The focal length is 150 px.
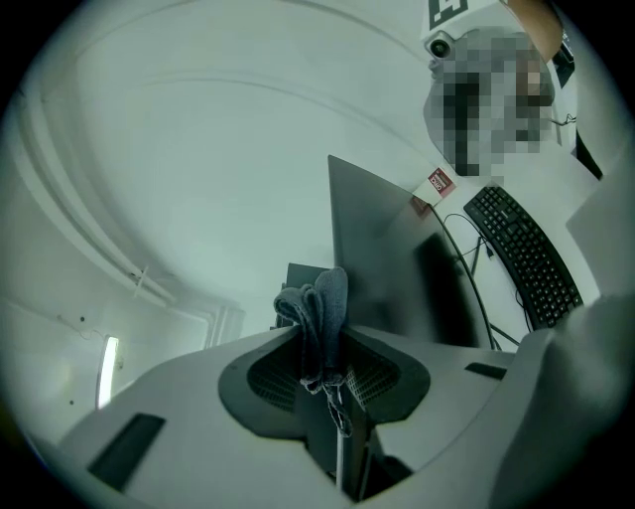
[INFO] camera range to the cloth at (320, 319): 95 mm.
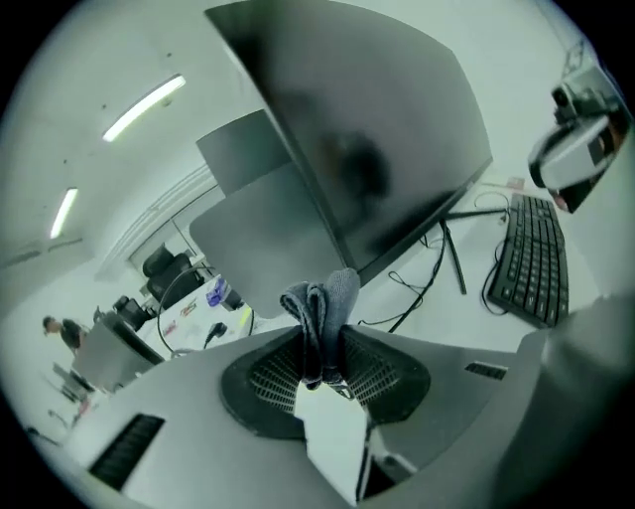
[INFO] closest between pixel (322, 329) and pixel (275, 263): Pixel (322, 329).
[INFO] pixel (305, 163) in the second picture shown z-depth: 117 mm.
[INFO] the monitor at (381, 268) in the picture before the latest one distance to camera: 178 mm.
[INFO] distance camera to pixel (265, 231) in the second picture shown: 215 mm.
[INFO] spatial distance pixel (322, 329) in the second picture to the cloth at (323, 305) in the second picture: 18 mm.
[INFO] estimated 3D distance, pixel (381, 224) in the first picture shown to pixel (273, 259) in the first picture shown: 1164 mm.
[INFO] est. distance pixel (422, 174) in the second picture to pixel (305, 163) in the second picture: 162 mm.
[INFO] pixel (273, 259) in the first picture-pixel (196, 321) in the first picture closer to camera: Pixel (273, 259) in the first picture.
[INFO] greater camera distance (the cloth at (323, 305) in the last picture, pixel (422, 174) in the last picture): Pixel (422, 174) in the last picture.
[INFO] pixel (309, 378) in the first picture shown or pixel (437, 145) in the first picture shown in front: Pixel (309, 378) in the first picture shown.
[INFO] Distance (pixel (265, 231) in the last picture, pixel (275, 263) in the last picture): 58 mm.
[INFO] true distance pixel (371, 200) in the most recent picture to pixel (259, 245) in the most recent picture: 171 mm.
